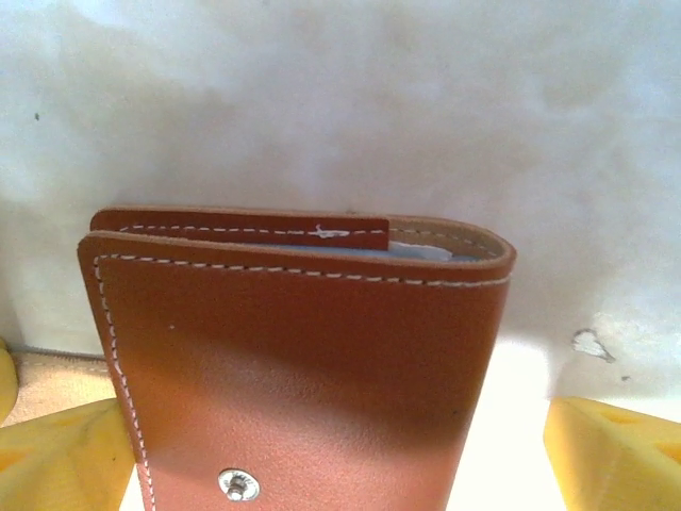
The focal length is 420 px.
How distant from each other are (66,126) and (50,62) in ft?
0.035

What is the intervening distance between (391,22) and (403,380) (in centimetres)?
5.9

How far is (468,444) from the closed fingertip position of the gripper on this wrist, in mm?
38

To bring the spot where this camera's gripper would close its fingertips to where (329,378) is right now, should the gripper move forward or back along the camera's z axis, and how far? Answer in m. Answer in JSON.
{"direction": "back", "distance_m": 0.020}

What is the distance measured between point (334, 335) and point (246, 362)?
1.7 cm

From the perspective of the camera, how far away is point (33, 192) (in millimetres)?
82

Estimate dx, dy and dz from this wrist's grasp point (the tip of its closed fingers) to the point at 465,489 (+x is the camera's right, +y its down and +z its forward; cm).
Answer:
(3.4, 2.9, 2.3)

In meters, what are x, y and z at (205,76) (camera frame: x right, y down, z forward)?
(-0.023, -0.031, 0.071)

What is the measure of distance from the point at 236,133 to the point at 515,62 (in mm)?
48

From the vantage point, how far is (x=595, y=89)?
0.224 ft

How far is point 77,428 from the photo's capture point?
0.076 metres

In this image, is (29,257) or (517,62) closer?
(517,62)

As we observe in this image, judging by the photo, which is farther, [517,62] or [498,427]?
[498,427]

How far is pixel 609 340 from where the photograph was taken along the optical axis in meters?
0.090

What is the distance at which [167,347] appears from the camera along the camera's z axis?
0.075 metres

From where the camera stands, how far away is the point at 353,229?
3.06 inches

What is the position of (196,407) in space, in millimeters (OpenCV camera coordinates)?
(-28, 28, 81)

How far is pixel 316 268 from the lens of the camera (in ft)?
0.214

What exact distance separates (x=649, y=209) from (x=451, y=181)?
0.122 ft

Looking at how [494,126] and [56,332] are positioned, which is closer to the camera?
[494,126]

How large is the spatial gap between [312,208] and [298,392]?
0.112 feet

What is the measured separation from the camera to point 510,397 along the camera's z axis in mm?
100

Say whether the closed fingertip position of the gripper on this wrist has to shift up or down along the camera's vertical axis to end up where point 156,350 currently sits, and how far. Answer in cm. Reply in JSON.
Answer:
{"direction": "up", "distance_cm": 1.9}

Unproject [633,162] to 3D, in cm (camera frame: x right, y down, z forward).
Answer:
(5.2, -1.7, 7.3)

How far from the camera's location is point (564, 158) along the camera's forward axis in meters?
0.073
